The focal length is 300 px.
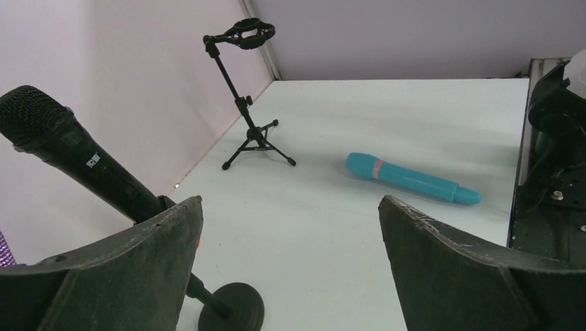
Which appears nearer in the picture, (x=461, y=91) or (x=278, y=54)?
(x=461, y=91)

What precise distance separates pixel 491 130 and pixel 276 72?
2.303 ft

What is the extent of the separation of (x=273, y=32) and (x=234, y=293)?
18.90 inches

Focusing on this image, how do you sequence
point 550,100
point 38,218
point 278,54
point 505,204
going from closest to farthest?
point 550,100, point 505,204, point 38,218, point 278,54

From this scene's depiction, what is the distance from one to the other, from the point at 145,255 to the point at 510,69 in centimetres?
87.0

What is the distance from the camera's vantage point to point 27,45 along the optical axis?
52.7cm

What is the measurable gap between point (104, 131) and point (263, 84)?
53.6 cm

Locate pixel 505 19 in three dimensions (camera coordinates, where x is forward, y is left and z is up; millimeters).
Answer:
(642, -459, 316)

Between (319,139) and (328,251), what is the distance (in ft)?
0.987

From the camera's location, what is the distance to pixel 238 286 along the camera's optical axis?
50.3 cm

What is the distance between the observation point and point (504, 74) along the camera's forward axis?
0.720 metres

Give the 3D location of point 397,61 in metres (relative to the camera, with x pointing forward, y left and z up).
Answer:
(0.829, -0.289, 0.287)

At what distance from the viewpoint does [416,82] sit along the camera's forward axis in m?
0.759

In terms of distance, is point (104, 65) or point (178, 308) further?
point (104, 65)

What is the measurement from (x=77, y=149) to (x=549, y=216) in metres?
0.585

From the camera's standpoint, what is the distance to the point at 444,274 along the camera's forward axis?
8.5 cm

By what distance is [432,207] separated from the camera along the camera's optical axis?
1.638 feet

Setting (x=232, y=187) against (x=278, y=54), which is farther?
(x=278, y=54)

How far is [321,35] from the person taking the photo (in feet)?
2.907

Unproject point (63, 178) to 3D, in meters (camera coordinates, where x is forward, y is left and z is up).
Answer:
(0.599, 0.461, -0.026)

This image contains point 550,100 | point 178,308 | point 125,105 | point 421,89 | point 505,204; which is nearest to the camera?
point 178,308

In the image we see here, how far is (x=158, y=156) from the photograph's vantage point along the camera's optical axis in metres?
0.759

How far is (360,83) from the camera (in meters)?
0.843
